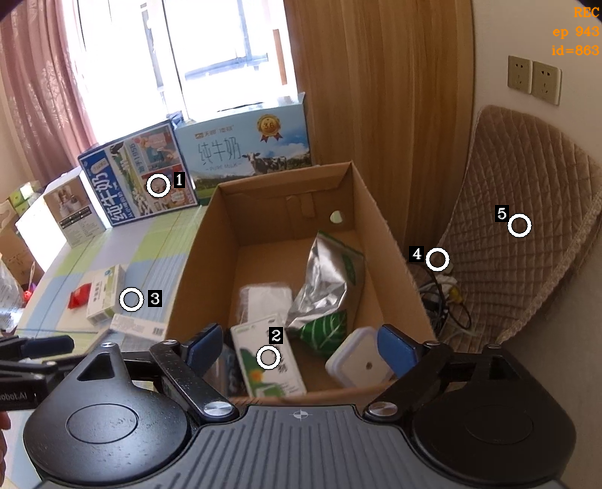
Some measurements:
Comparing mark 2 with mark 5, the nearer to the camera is mark 2.
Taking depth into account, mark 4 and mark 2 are 74 centimetres apart.
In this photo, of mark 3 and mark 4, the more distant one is mark 4.
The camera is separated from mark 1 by 58 centimetres.
